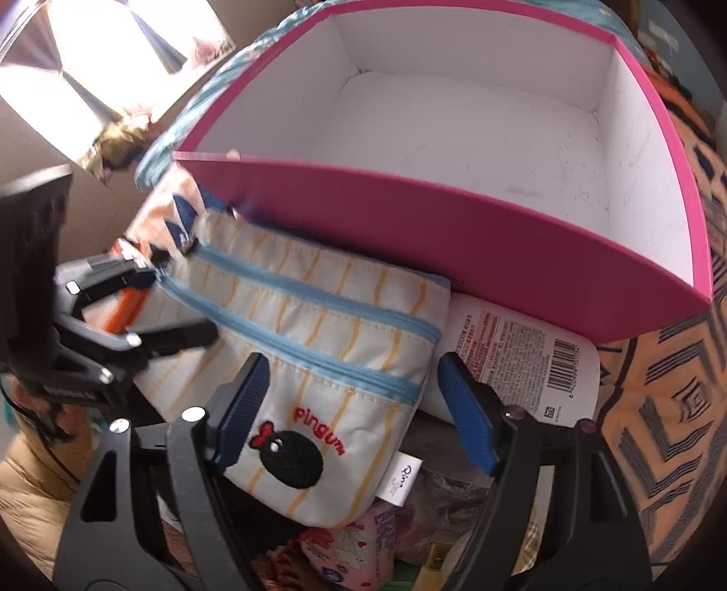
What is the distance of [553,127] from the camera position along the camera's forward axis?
177mm

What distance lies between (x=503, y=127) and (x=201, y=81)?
230.7 centimetres

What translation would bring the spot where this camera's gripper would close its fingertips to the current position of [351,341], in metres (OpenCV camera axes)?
(-0.001, -0.010, 0.000)

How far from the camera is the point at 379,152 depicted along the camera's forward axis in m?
0.208

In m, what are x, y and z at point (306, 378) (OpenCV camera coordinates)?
(-0.023, 0.045, 0.129)

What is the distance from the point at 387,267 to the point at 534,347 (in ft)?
0.287

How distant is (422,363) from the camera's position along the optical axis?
12.0 cm

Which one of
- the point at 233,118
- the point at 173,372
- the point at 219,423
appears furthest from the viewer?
the point at 233,118

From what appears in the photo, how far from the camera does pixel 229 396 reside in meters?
0.083

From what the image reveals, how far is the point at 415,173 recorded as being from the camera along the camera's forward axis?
0.627 ft

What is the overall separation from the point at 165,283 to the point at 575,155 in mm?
359

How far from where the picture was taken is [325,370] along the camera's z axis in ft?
0.418

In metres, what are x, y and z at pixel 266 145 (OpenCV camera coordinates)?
(-0.082, -0.132, 0.232)

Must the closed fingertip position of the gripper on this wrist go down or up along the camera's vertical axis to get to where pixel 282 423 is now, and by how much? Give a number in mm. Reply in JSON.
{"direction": "down", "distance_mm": 31}

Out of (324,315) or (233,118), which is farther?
(233,118)

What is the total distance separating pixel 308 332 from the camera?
0.458 feet

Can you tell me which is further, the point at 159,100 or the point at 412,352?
the point at 159,100

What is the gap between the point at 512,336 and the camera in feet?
0.407

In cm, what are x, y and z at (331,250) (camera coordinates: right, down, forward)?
(-1.2, -1.9, 15.3)

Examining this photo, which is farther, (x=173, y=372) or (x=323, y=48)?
(x=323, y=48)

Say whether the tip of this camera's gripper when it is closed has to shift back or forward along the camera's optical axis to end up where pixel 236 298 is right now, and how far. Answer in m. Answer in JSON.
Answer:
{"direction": "forward", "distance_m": 0.033}

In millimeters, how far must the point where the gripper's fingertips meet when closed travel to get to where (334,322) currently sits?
22

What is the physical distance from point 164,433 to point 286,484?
73 mm

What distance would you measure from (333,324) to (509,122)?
231 mm

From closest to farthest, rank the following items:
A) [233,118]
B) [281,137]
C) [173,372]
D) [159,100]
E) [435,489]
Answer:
1. [435,489]
2. [173,372]
3. [233,118]
4. [281,137]
5. [159,100]

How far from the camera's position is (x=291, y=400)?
0.127 meters

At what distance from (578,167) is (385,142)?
0.171 metres
